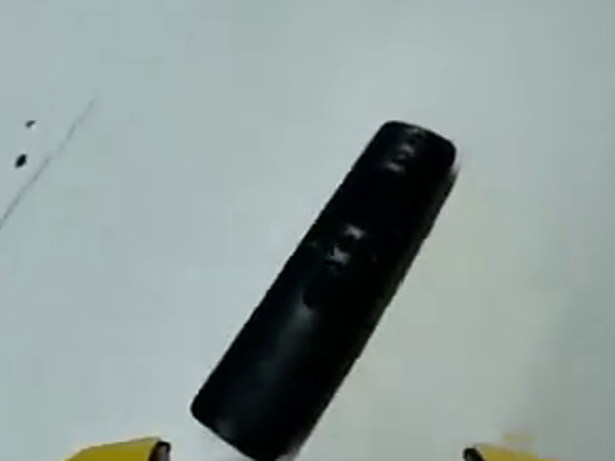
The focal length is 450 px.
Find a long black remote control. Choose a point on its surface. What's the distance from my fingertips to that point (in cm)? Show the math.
Where the fingertips would meet: pixel (313, 392), depth ≈ 12.4 cm
Long black remote control: pixel (265, 398), depth ≈ 15.3 cm
Forward = object depth - fingertip depth = 15.3 - 12.4 = 2.9 cm
Right of the fingertips ≈ -1.8 cm
Down from the fingertips ≈ 1.4 cm
Straight-line distance = √(forward² + right² + down²) = √(2.9² + (-1.8)² + 1.4²) = 3.7 cm
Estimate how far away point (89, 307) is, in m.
0.190
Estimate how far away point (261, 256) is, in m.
0.196
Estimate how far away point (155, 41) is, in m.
0.287
